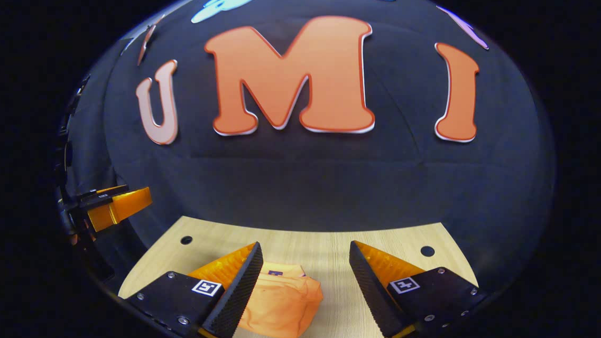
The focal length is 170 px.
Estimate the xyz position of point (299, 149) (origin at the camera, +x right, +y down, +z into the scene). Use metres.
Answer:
(-0.002, -0.049, 0.378)

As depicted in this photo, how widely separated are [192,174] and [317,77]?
0.479 metres

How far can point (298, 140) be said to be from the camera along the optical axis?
36.5 cm

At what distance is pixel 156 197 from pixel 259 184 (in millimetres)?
503

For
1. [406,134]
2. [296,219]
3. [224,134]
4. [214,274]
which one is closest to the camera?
[214,274]

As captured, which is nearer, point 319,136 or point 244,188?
point 319,136

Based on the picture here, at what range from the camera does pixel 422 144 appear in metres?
0.316

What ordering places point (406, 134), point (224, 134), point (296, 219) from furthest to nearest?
1. point (296, 219)
2. point (224, 134)
3. point (406, 134)

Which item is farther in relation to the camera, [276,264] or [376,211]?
[376,211]

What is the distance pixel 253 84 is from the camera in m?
0.307

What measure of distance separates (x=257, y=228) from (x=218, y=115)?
0.442 meters

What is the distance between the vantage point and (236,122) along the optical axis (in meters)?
0.361

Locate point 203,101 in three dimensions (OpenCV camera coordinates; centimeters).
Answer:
(-23.8, -19.2, 34.0)

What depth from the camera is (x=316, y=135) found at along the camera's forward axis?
354mm

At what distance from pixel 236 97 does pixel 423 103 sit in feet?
1.339

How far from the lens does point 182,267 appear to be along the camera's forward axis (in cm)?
34.1

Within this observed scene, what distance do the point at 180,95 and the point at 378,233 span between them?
0.763 meters

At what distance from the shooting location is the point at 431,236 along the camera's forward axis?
15.99 inches

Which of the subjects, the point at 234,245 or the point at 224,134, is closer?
the point at 224,134

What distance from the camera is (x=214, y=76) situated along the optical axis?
0.988ft

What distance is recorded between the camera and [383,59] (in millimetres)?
238

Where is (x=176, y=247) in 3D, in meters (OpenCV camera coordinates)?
(-0.451, 0.315, 0.425)

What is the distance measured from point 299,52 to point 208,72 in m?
0.219
